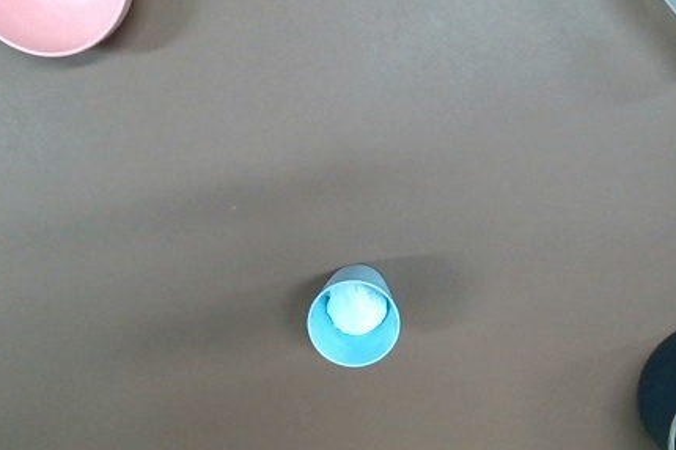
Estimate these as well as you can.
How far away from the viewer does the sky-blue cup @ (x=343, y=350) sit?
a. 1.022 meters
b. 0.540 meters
b. 0.540 meters
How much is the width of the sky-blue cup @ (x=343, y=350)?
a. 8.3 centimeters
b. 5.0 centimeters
a. 8.3 centimeters
